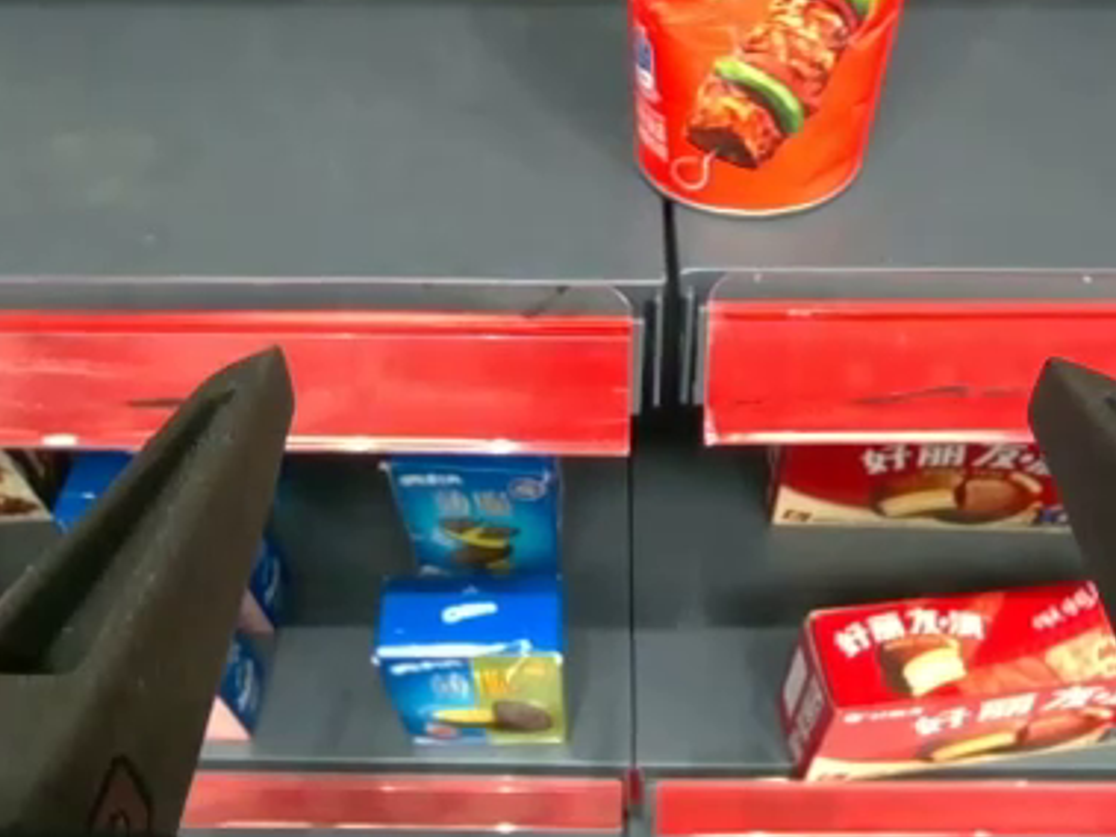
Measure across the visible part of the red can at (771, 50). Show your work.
Physical span ~ 7.1 cm
Edge pixels: (634, 50), (887, 50)
Apparent span = 887 - 634 = 253 px
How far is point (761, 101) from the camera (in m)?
0.265
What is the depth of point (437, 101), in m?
0.319
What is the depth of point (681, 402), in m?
0.289
